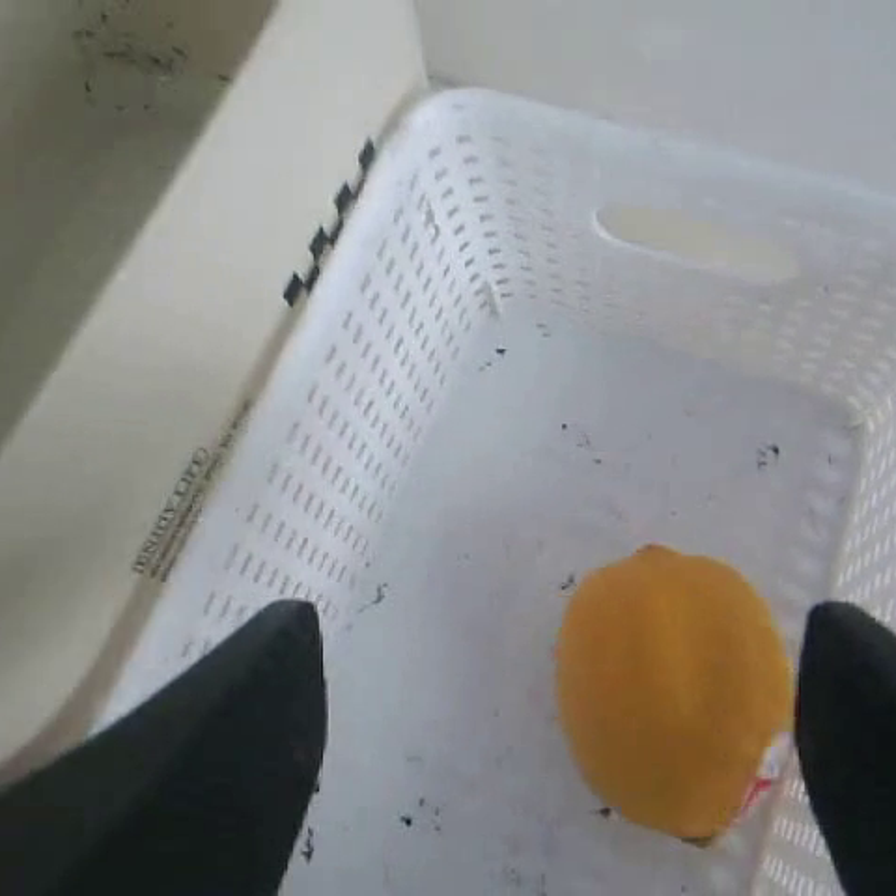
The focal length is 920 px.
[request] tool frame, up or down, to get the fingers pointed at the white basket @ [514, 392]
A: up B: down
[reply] B: down
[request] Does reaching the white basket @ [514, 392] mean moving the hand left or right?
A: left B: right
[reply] A: left
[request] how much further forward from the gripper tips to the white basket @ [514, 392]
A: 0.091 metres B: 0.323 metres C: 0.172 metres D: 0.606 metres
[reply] C: 0.172 metres
